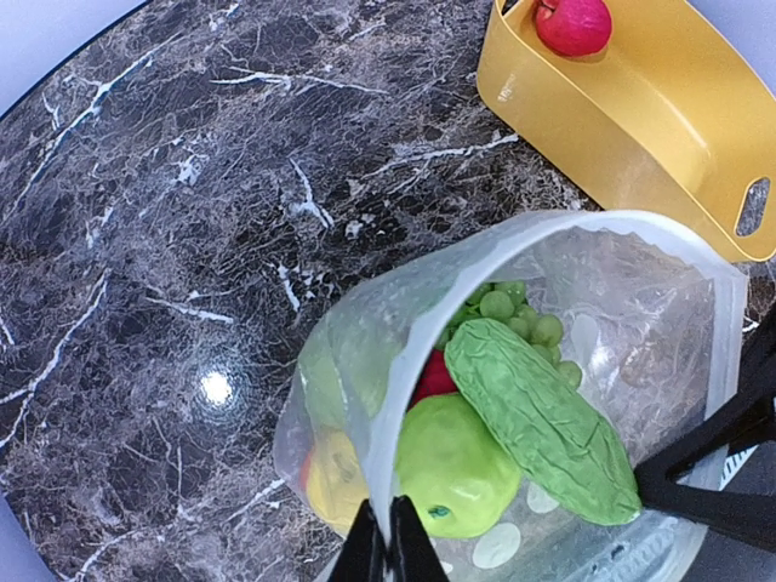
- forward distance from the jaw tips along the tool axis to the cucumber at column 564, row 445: 4.2 cm.
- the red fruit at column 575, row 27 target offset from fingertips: Right 18.3 cm, up 19.2 cm, forward 32.1 cm.
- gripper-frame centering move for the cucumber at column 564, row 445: Right 6.8 cm, down 2.2 cm.
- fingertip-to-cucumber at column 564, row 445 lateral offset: Right 6.8 cm.
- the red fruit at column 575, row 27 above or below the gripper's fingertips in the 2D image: Above.
